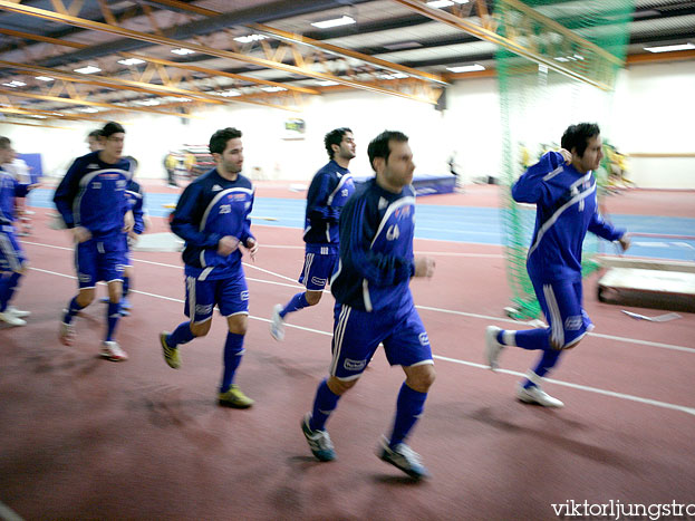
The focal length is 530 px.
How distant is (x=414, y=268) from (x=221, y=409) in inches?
87.1

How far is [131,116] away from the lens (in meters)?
47.3

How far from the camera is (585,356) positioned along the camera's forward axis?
16.9 ft

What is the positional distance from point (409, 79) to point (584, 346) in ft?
84.3

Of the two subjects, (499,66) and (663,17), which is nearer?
(499,66)

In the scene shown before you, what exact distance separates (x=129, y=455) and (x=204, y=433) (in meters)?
0.50

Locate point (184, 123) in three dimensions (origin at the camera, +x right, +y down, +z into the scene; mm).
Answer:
(-13048, -11017, 43049)

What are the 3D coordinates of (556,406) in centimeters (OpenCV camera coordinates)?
(163, 114, 409)

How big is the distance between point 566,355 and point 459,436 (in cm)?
208

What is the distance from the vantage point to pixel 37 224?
55.3 feet

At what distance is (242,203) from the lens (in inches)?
160

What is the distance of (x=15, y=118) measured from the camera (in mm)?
50545

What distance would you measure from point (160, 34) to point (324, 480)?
17.1 meters

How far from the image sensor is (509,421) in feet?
12.8

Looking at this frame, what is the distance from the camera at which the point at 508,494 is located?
298 centimetres

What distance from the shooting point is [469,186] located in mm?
28870

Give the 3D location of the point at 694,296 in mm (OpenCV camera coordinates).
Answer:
(4277, 440, 6414)

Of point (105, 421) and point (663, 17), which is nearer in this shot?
point (105, 421)

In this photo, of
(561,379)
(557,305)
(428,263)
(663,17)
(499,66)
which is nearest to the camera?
(428,263)

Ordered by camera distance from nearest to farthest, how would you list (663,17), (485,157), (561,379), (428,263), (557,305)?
(428,263) < (557,305) < (561,379) < (663,17) < (485,157)

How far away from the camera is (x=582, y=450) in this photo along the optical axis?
11.3ft

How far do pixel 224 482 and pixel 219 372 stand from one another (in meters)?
1.91

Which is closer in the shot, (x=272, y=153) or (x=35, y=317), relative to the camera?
(x=35, y=317)
